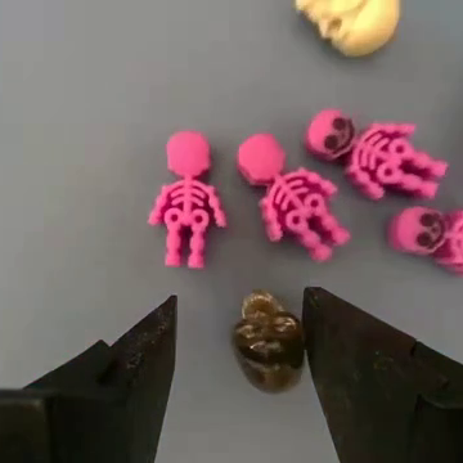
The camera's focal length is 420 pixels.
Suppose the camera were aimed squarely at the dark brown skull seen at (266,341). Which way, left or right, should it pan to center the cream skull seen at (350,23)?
right
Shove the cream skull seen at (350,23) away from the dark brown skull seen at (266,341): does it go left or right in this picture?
right
